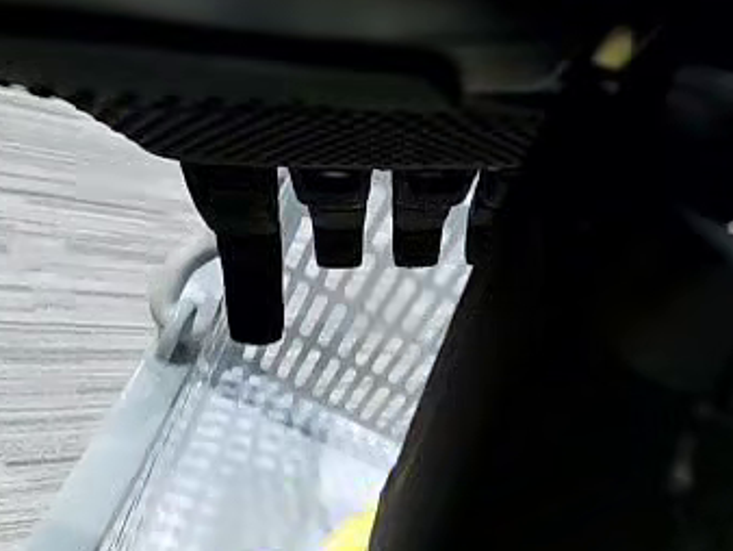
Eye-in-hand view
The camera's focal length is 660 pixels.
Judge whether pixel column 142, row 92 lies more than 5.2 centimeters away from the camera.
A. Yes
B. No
A
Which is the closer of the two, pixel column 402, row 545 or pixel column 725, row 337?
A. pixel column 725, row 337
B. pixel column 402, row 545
A
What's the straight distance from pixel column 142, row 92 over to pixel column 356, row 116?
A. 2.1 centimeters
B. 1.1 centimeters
A
